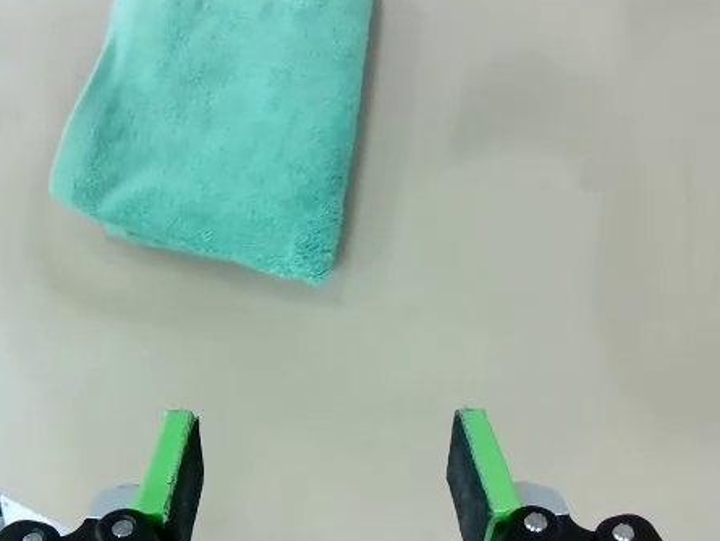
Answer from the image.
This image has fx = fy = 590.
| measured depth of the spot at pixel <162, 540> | 96 mm |
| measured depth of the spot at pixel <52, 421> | 431 mm |
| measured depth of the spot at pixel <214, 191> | 330 mm |
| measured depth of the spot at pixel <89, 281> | 391 mm |
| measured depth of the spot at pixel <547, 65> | 275 mm |
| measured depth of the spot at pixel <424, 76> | 296 mm |
